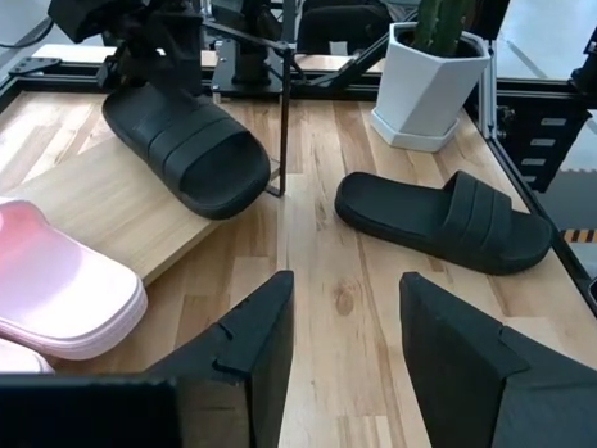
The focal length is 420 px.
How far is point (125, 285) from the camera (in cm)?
31.1
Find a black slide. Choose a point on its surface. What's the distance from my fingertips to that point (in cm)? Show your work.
Where the fingertips would meet: pixel (353, 293), depth: about 11.0 cm
Black slide: pixel (456, 222), depth: about 43.3 cm
Ahead = object depth - fingertip depth = 43.3 - 11.0 = 32.3 cm
Right of the fingertips: about 13.8 cm
Down from the fingertips: about -1.7 cm
Total distance = sqrt(ahead^2 + right^2 + down^2) = sqrt(32.3^2 + 13.8^2 + (-1.7)^2) = 35.2 cm
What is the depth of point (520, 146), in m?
0.795
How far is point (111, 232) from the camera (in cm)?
40.1
